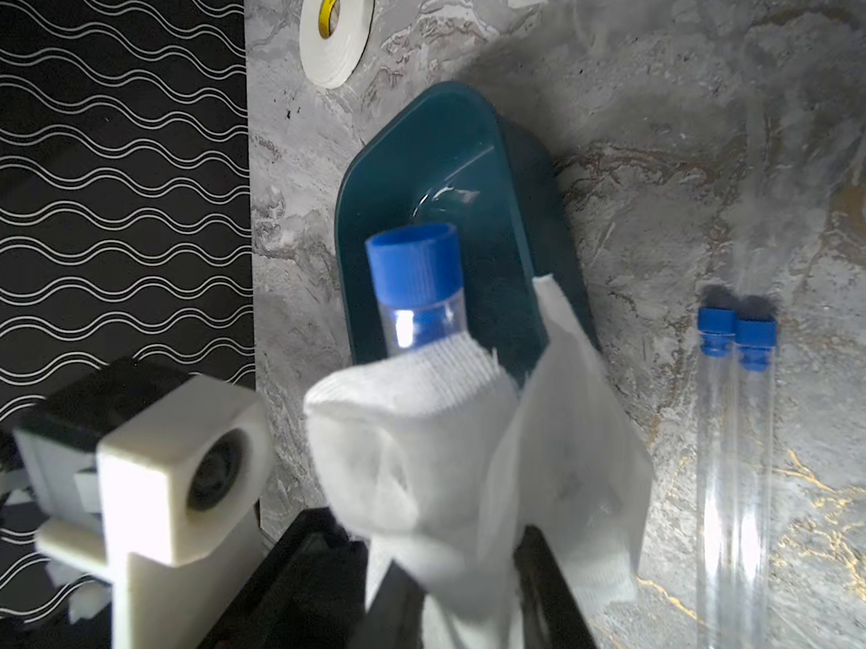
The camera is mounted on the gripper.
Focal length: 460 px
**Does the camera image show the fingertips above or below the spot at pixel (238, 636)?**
Above.

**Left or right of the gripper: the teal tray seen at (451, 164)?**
Left.

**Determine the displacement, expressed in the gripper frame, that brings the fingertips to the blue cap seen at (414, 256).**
Left: 1.5 cm / up: 5.0 cm / forward: 3.1 cm.

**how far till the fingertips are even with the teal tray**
26.4 cm.

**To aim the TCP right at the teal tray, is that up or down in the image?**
Up.

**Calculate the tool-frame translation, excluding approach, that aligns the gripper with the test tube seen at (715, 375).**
Right: 11.0 cm / down: 4.0 cm.

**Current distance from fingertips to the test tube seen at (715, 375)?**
16.4 cm.

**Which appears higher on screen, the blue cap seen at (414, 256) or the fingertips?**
The blue cap seen at (414, 256).

